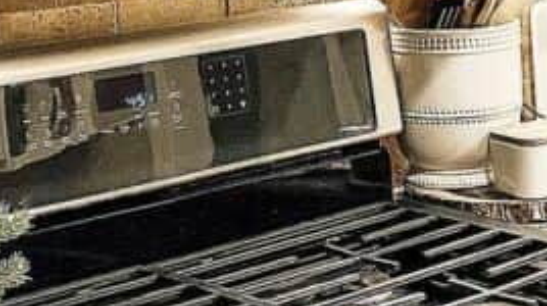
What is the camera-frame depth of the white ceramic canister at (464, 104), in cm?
206.4
